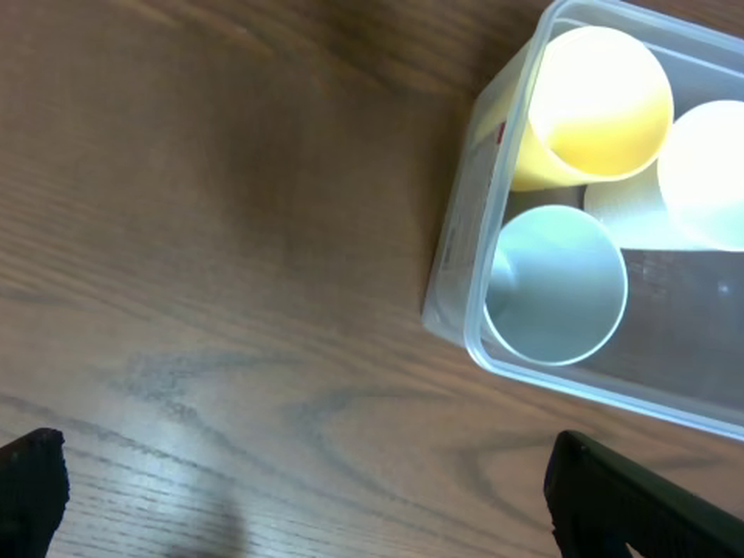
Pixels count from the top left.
(1) what is distance of the container @ (x=690, y=366) to the camera
(Unit: m) Leave out the unit.
Solution: 0.341
(2) Is the yellow cup @ (x=600, y=113) higher or lower than the gripper's aim point in the wrist camera, and by what distance? (Unit: m) Leave out the unit. Positive means up.
Solution: +0.034
(3) how far r the fingers from the white cup @ (x=707, y=202)
(Unit: m) Leave out the unit.
Solution: 0.269
(4) Lateral offset, tool tip to the container @ (x=690, y=366)? (Unit: m) Leave out the unit. Positive means right.
Solution: +0.267
(5) Relative to my gripper, is the yellow cup @ (x=600, y=113) on the left or the right?
Solution: right
(6) What is the depth gap between the gripper fingertips and the yellow cup @ (x=600, y=113), along the approach direction only? (Unit: m) Leave out the unit.
Solution: 0.212
